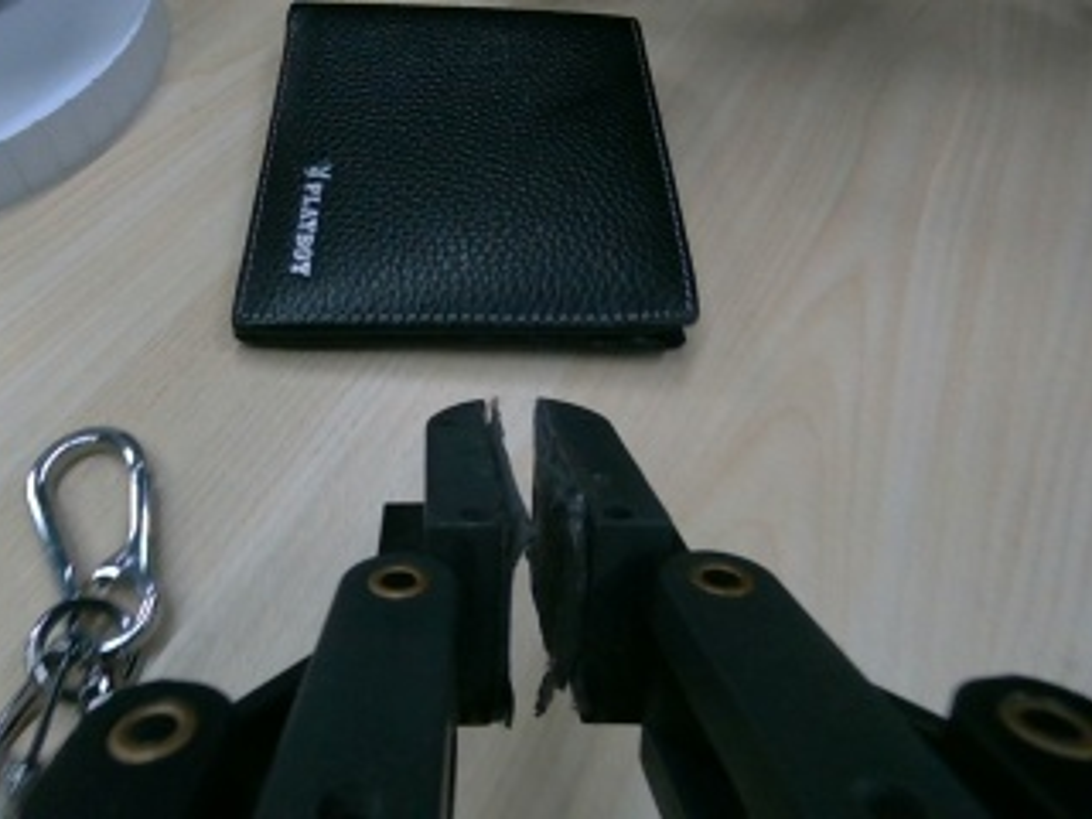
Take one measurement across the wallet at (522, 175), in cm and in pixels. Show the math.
True span ≈ 9.6 cm
Endpoints: (261, 175), (670, 175)
Span in the image = 670 - 261 = 409 px
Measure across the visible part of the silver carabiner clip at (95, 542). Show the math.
True span ≈ 1.8 cm
Endpoints: (45, 550), (150, 535)
Span in the image = √((150 - 45)² + (550 - 535)²) = 106 px
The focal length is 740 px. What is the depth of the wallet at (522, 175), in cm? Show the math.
Distance from the camera = focal length · true span / span in the image = 740 · 9.6 / 409 = 17.4 cm
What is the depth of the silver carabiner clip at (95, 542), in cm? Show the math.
Distance from the camera = focal length · true span / span in the image = 740 · 1.8 / 106 = 12.6 cm
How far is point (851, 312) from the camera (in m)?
0.18
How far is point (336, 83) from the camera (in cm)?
19.0
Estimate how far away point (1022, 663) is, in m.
0.13
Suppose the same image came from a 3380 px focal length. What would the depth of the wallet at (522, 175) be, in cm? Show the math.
Distance from the camera = focal length · true span / span in the image = 3380 · 9.6 / 409 = 79.3 cm
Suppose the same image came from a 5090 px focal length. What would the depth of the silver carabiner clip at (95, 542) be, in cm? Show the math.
Distance from the camera = focal length · true span / span in the image = 5090 · 1.8 / 106 = 86.4 cm
